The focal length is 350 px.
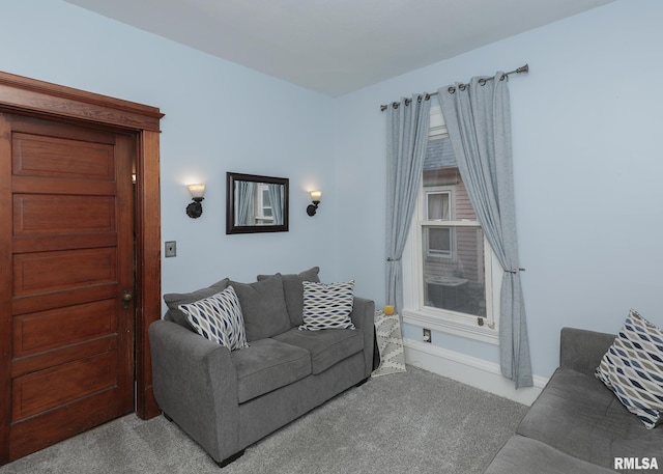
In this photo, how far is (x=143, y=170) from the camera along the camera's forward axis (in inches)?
101

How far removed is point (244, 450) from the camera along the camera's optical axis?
2.16 meters

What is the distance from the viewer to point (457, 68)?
3.05 metres

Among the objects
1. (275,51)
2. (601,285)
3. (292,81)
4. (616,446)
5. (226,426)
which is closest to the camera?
(616,446)

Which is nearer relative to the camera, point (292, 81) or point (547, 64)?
point (547, 64)

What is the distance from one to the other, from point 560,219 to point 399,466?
2.03 meters

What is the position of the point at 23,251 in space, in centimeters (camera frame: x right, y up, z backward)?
(-191, -9, -215)

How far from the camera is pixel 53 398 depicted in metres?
2.28

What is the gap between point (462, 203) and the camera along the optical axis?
3.13 m

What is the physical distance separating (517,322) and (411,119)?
6.56 feet

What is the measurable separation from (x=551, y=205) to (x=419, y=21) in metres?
1.67

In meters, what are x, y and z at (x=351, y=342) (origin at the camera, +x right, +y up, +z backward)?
(0.17, -0.88, -2.88)

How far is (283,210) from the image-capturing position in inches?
141

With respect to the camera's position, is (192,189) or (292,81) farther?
(292,81)

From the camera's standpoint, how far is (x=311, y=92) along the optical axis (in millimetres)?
3873

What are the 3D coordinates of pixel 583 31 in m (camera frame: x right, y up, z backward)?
(1.77, 1.44, -2.43)

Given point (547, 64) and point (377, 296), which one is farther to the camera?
point (377, 296)

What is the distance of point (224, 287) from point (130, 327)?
73 cm

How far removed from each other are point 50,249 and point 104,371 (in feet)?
3.11

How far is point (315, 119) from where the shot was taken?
12.9 ft

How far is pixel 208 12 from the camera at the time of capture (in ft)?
7.75

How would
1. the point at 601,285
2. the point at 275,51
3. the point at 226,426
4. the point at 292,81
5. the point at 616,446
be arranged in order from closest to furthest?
the point at 616,446 → the point at 226,426 → the point at 601,285 → the point at 275,51 → the point at 292,81

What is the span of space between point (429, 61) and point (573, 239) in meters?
1.95
